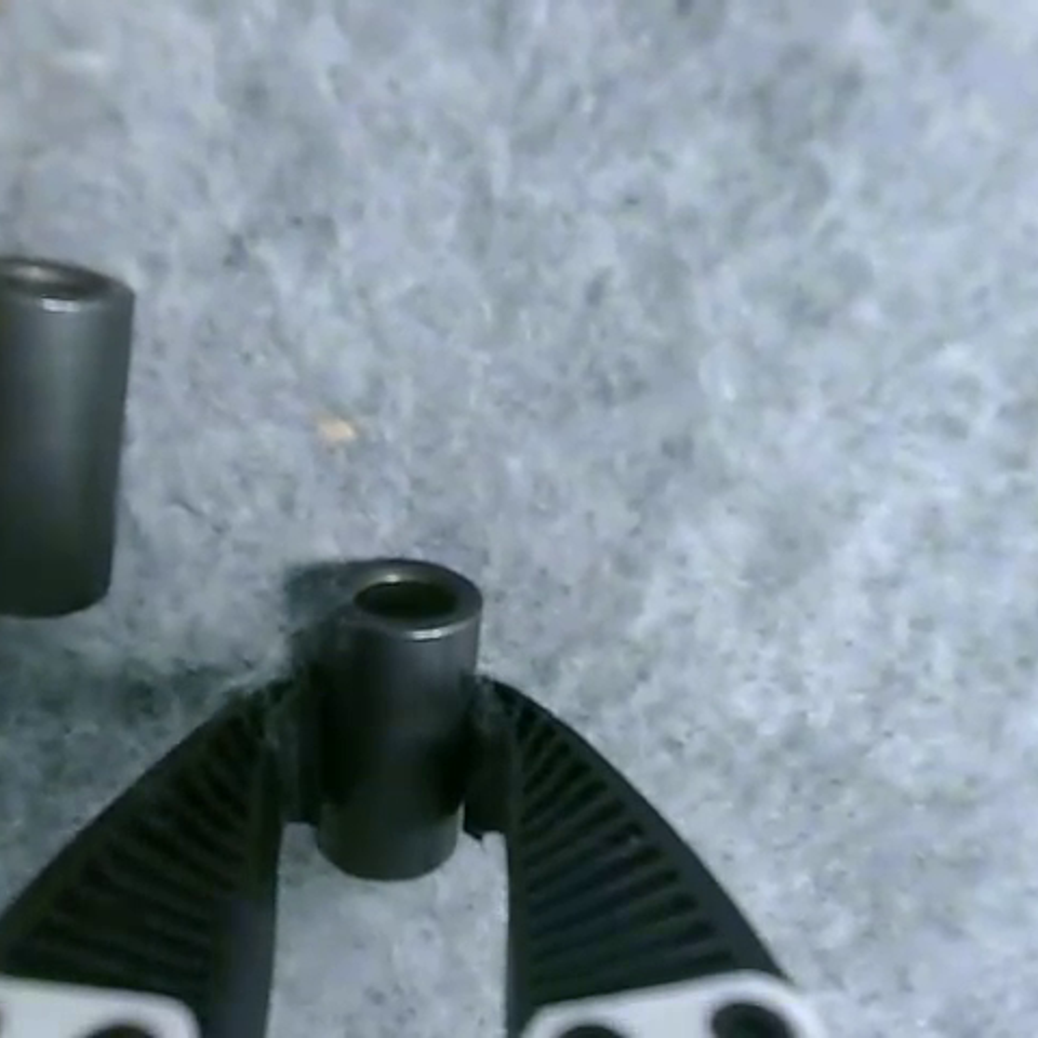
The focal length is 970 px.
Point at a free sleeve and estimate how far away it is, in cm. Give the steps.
Location: (35, 433)
Edges: (22, 617), (37, 258)
Apparent span = sqrt((37 - 22)^2 + (617 - 258)^2) = 359 px
Actual span: about 4.4 cm
Depth = focal length * actual span / apparent span = 970 * 4.4 / 359 = 11.9 cm
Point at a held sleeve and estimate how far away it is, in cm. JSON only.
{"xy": [390, 716], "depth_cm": 11.5}
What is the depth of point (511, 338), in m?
0.126
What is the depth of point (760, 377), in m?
0.127
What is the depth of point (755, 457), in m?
0.131
